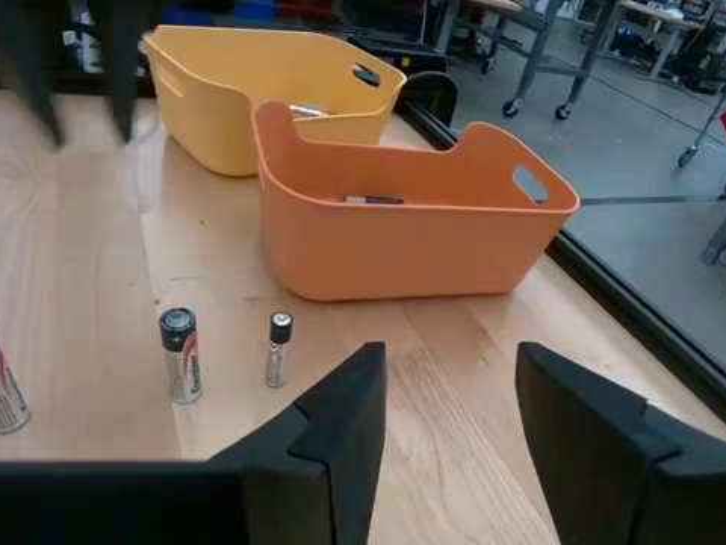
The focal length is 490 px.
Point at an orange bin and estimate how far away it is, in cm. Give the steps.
Location: (452, 242)
Edge pixels: (262, 197), (560, 228)
Size in pixels = √((560 - 262)² + (228 - 197)²) = 300 px
Real size ≈ 18.0 cm
Depth = focal length · real size / size in pixels = 490 · 18.0 / 300 = 29.4 cm
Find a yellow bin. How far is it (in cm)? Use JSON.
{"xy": [224, 68], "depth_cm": 45.6}
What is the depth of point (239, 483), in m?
0.036
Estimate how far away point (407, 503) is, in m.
0.216
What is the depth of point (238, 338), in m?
0.267
